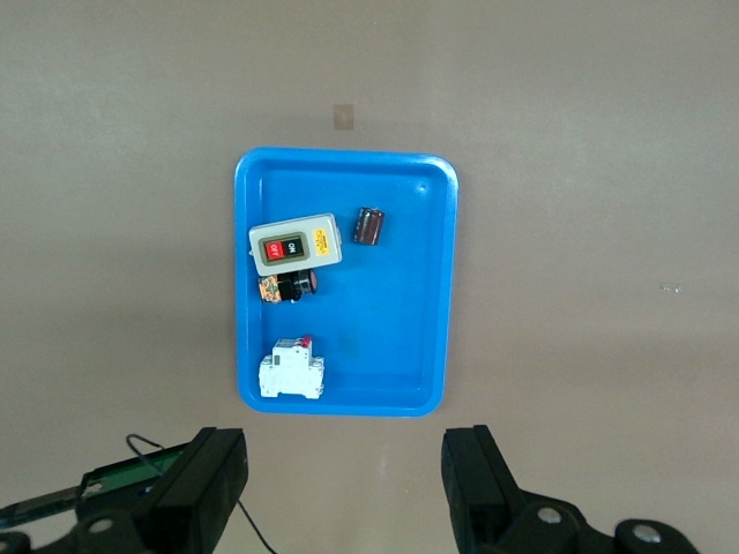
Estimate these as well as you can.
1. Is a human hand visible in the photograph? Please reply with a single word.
No
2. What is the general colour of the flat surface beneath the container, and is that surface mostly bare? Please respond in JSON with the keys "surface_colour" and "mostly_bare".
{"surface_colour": "greyish beige", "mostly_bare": true}
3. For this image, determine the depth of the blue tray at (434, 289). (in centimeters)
The camera is 56.6 cm from the blue tray at (434, 289).
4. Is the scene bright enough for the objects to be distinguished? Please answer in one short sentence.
Yes, the scene is lit well enough for the objects to be distinguished clearly.
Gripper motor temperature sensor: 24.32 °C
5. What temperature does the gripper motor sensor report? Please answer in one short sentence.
The gripper motor sensor reports a temperature of 24.32 °C.
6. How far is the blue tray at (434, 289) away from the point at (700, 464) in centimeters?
approx 47.1 cm
